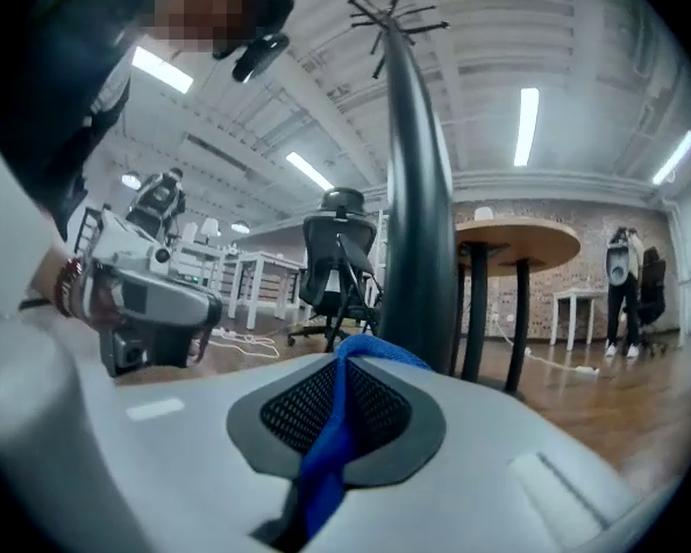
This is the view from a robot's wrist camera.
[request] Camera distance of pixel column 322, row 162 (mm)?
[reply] ~3025 mm
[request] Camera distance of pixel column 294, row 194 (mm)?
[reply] ~3789 mm
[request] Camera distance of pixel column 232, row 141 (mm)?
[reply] ~2332 mm
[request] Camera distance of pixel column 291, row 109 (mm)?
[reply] ~1880 mm
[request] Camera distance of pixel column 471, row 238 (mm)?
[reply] ~625 mm
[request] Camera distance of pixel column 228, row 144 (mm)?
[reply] ~2315 mm
